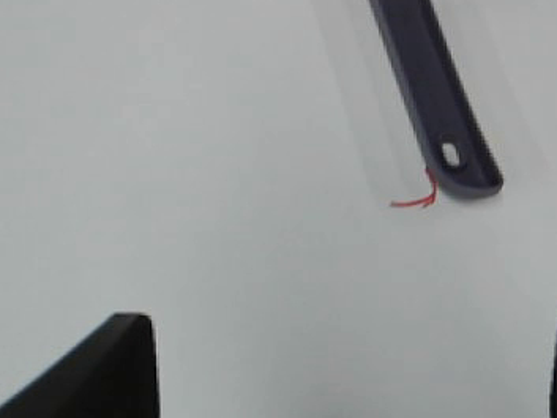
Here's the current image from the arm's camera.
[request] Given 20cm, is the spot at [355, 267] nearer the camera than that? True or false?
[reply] False.
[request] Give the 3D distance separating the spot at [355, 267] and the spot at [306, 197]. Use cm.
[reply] 4cm.
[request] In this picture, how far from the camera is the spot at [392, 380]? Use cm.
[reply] 34cm.
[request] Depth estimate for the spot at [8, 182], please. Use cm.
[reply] 41cm.
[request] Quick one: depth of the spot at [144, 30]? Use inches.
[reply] 17in.
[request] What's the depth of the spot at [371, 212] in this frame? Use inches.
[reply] 15in.
